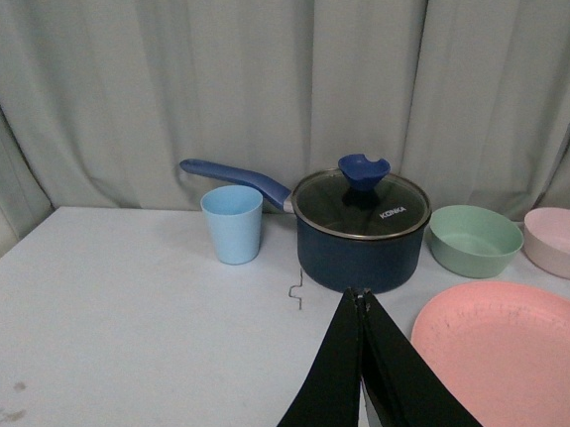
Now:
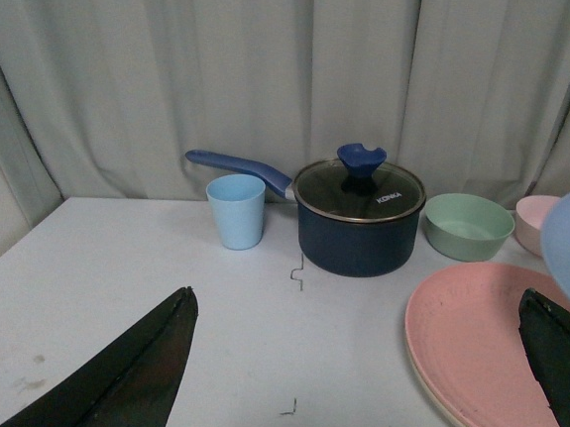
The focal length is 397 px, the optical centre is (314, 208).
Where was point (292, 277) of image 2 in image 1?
[291, 295]
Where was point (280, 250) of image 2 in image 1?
[278, 264]
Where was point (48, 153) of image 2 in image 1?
[36, 161]
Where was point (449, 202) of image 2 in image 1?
[454, 214]
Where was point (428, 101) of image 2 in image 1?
[434, 110]
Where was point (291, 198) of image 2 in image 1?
[290, 211]
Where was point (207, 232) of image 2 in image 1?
[202, 245]
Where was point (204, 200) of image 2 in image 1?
[199, 211]
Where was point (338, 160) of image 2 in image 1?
[339, 170]
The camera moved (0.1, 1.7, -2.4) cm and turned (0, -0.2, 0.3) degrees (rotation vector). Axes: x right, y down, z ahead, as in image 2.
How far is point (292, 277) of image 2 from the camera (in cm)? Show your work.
Same point in image 1: (291, 295)
Lens distortion: small
With the camera's turn undone = (291, 295) rotated by (0, 0.2, -0.3) degrees = (293, 295)
Shift in y = 295 - 277 = 18 px
Pixels from centre = 295 - 208 = 87 px
Depth = (focal length * move down - pixels from centre * move ahead) / shift = (397 * 1.7 - 87 * (-2.4)) / 18 = (674.9 - (-208.8)) / 18 = 883.7 / 18 = 49.1 cm
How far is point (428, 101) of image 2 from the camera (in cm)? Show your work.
Same point in image 1: (434, 110)
Lens distortion: small
With the camera's turn undone = (434, 110) rotated by (0, 0.2, -0.3) degrees = (435, 109)
Shift in y = 109 - 101 = 8 px, too small to triangulate
Estimated depth ~ 52.3 cm
